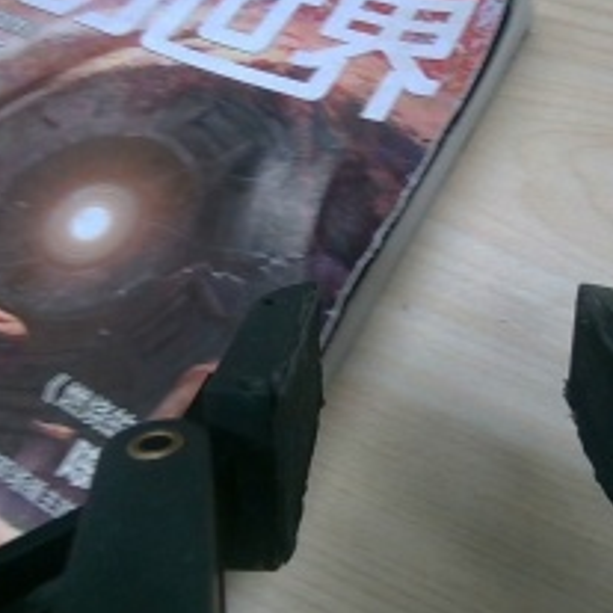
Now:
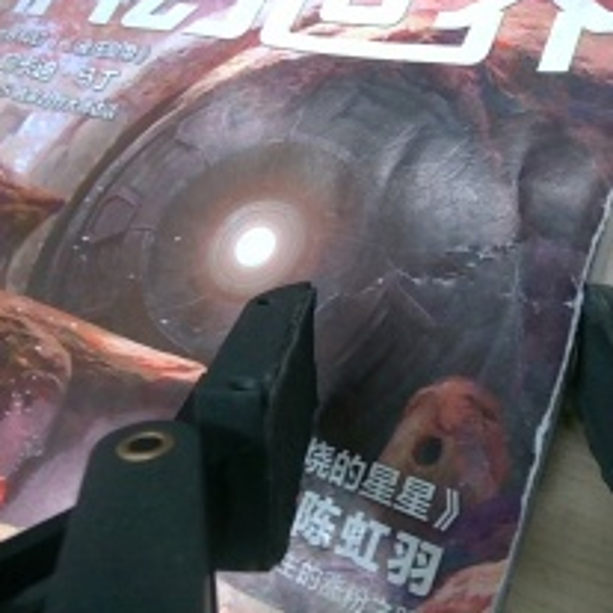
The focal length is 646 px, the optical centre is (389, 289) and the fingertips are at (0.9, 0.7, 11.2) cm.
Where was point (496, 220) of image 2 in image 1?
[293, 235]
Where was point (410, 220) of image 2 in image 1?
[225, 223]
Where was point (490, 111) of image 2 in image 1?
[314, 142]
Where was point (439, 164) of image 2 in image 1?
[262, 180]
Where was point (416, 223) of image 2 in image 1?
[229, 226]
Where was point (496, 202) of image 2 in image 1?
[298, 220]
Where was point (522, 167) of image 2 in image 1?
[326, 194]
